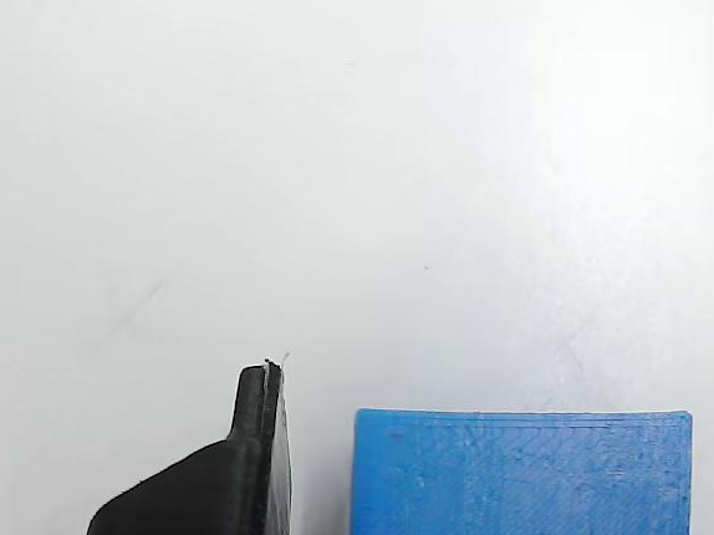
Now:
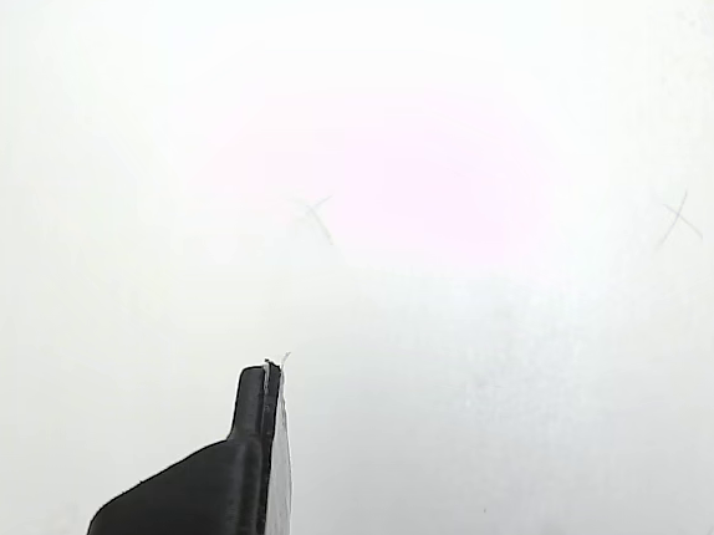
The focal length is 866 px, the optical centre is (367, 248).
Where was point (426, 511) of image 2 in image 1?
out of view
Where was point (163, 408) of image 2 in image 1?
out of view
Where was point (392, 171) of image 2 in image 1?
out of view
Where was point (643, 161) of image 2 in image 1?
out of view
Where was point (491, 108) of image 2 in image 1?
out of view
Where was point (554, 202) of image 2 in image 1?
out of view
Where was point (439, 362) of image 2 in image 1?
out of view
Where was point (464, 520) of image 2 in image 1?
out of view
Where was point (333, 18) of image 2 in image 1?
out of view
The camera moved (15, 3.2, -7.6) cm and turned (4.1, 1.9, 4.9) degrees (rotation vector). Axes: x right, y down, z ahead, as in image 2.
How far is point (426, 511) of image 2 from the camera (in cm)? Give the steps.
In image 1: out of view, so can't triangulate
Depth ≈ 23.2 cm
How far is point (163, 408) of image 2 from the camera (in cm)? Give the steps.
In image 1: out of view, so can't triangulate
Depth ≈ 24.3 cm
